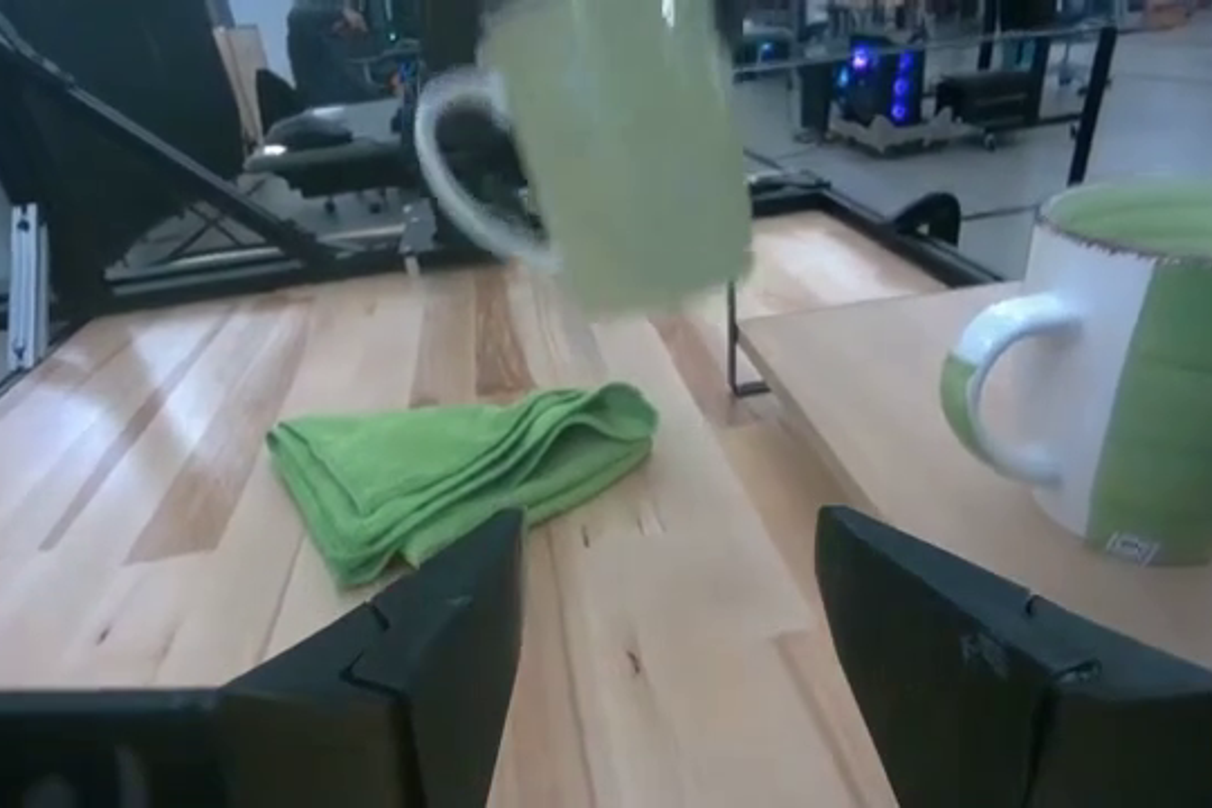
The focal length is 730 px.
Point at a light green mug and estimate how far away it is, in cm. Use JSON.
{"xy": [1165, 306], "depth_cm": 18.3}
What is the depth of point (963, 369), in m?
0.210
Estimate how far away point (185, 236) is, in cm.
70.8
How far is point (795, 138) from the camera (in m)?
4.476
